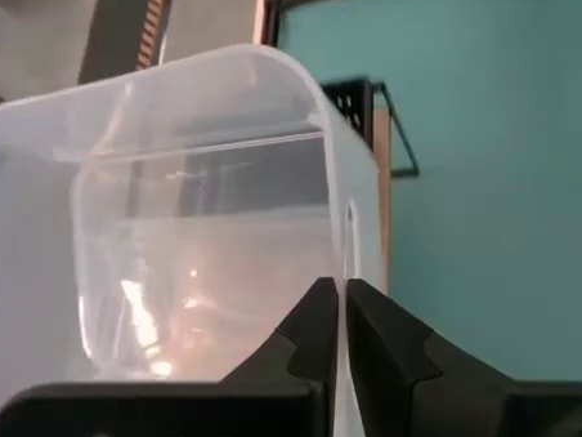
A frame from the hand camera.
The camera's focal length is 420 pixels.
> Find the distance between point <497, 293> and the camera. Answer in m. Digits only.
0.41
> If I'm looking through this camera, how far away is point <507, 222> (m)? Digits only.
0.43
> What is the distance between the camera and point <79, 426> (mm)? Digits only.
35
